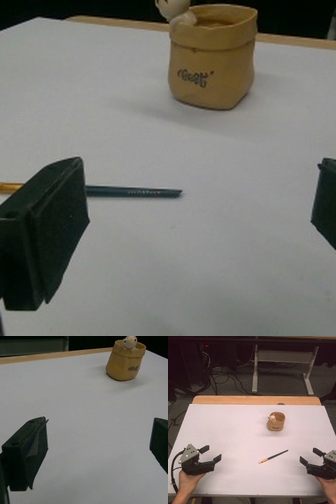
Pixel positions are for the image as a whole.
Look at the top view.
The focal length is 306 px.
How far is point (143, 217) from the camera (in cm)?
20.1
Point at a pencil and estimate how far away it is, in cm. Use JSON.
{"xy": [132, 191], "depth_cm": 21.4}
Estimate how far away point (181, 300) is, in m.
0.157
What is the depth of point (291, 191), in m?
0.206
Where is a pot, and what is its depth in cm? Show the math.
Position in the image: (212, 55)
Edges: (172, 54), (253, 58)
Span in the image = sqrt((253 - 172)^2 + (58 - 54)^2) = 81 px
Physical span ≈ 7.3 cm
Distance = focal length * physical span / span in the image = 306 * 7.3 / 81 = 27.6 cm
